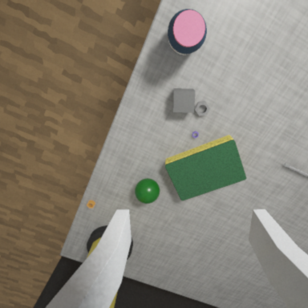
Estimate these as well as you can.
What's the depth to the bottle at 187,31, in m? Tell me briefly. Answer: 0.202 m from the camera.
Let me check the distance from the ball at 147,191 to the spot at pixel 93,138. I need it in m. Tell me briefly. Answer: Approximately 0.926 m.
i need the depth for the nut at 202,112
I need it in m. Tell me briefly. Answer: Estimated at 0.315 m.
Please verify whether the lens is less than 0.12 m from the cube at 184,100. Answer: no
